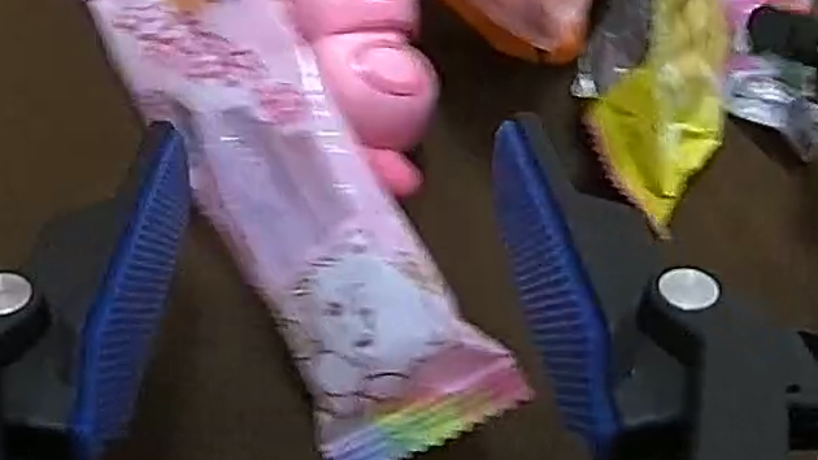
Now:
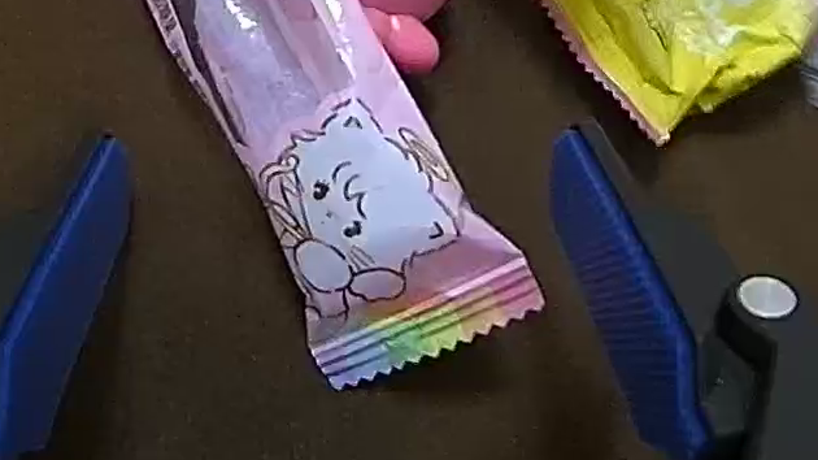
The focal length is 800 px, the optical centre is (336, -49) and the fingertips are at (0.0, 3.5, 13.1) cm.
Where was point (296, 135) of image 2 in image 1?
[308, 262]
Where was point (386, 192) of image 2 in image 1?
[390, 308]
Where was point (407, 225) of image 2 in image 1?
[409, 335]
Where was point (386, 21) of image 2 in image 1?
[376, 156]
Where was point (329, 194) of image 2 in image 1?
[341, 311]
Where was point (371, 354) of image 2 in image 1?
[377, 447]
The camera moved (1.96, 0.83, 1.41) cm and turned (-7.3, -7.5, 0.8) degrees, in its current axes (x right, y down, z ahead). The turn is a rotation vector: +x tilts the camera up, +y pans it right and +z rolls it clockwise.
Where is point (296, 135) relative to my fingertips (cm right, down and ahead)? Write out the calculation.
In image 1: (308, 262)
Lens distortion: large, but it has little effect on this depth
With the camera's turn undone = (308, 262) rotated by (7.3, 7.5, -0.8) degrees = (416, 150)
Parallax in x = 416 − 296 = 120 px
Pixels from centre = 416 − 336 = 80 px
Depth = (focal length × move right − pixels from centre × move ahead) / parallax = (800 × 1.96 − 80 × 1.41) / 120 = (1568 − 112.8) / 120 = 1455.2 / 120 = 12.1 cm
Right of the camera = (x − centre x) × depth / focal length = (296 − 336) × 12.1 / 800 = -0.6 cm
Down from the camera = (y − centre y) × depth / focal length = (135 − (-49)) × 12.1 / 800 = 2.8 cm
From the fingertips = (right, down, depth) − fingertips = (-0.6, 2.8, 12.1) − (0.0, 3.5, 13.1) = (-0.6, -0.7, -1.0) cm
Between the fingers? yes
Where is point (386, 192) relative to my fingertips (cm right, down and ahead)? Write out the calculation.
In image 1: (390, 308)
Lens distortion: large, but it has little effect on this depth
With the camera's turn undone = (390, 308) rotated by (7.3, 7.5, -0.8) degrees = (496, 195)
Parallax in x = 496 − 386 = 110 px
Pixels from centre = 496 − 336 = 160 px
Depth = (focal length × move right − pixels from centre × move ahead) / parallax = (800 × 1.96 − 160 × 1.41) / 110 = (1568 − 225.6) / 110 = 1342.4 / 110 = 12.2 cm
Right of the camera = (x − centre x) × depth / focal length = (386 − 336) × 12.2 / 800 = 0.8 cm
Down from the camera = (y − centre y) × depth / focal length = (192 − (-49)) × 12.2 / 800 = 3.7 cm
From the fingertips = (right, down, depth) − fingertips = (0.8, 3.7, 12.2) − (0.0, 3.5, 13.1) = (0.8, 0.2, -0.9) cm
Between the fingers? yes
